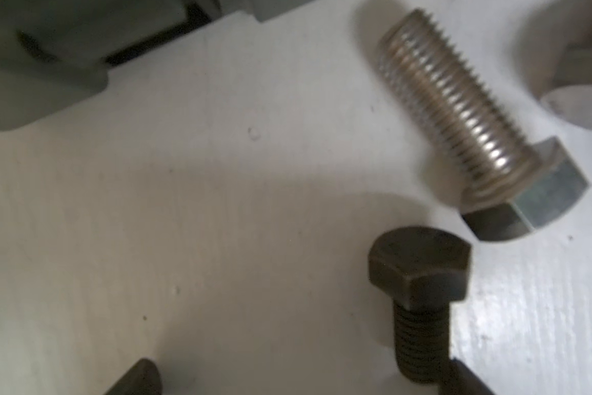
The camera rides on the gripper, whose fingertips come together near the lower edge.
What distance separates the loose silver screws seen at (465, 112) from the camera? 7.6 cm.
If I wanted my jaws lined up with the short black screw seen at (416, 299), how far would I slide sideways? 2.5 cm right.
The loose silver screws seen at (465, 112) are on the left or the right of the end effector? Right.
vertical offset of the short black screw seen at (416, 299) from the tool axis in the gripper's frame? 3.4 cm up.
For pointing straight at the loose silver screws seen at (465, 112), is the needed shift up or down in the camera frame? Up.
